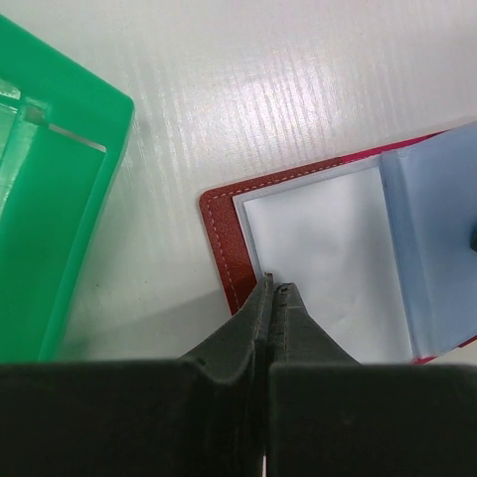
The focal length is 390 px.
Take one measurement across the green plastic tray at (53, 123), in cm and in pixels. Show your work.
Actual size ≈ 7.6 cm
Edges: (55, 51), (55, 353)
Size in the image = 353 - 51 = 302 px
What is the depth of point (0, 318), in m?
0.089
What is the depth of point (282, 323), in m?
0.100
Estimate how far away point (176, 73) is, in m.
0.134
